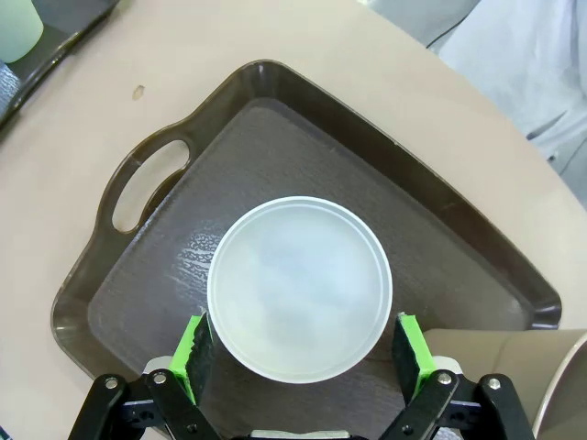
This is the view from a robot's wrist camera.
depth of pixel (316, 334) Close to 215 mm.
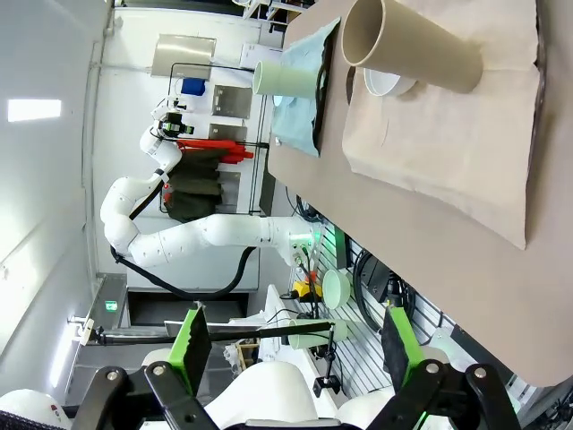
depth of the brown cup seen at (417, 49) Close to 265 mm.
